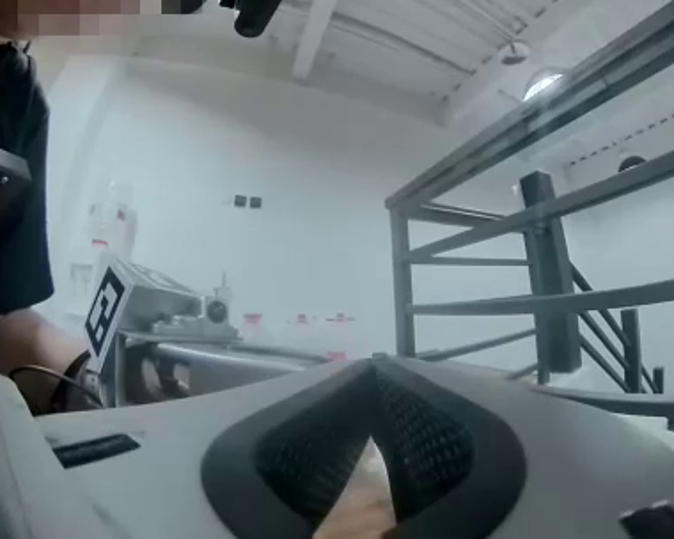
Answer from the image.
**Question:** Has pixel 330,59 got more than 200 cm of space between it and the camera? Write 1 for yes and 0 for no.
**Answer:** 1

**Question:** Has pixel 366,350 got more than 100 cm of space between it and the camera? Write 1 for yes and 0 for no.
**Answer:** 1

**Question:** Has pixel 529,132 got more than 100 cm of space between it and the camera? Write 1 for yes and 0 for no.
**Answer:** 0

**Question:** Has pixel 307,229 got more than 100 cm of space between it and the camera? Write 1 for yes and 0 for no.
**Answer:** 1

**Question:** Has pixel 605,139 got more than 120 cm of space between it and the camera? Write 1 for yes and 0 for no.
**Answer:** 1

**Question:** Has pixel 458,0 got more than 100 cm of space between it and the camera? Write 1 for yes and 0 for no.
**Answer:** 1

